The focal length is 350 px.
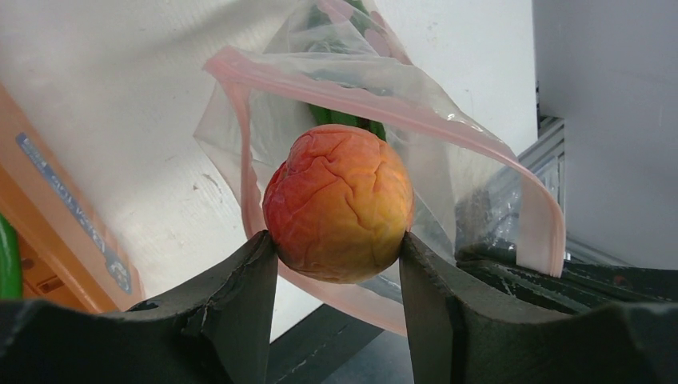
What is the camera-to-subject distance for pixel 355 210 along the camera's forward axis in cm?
11.9

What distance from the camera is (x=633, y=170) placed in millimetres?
559

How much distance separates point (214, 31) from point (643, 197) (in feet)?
2.287

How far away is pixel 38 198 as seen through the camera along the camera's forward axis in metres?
0.161

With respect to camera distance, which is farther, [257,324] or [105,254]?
[105,254]

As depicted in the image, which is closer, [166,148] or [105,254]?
[105,254]

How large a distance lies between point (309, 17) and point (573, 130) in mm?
528

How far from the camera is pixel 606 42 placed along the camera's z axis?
0.476 metres

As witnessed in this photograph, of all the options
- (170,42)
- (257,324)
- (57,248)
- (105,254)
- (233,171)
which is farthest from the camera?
(233,171)

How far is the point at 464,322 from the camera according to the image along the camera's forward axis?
0.215 feet

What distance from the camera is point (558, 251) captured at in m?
0.139

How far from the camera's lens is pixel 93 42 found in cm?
25.7

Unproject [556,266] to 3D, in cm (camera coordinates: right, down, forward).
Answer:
(8.6, 2.7, 13.6)

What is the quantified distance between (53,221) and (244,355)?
13.9cm

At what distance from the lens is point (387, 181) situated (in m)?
0.124

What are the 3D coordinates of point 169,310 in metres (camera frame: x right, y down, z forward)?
(-0.033, 0.021, 0.065)

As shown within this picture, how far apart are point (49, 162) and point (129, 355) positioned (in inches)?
10.32
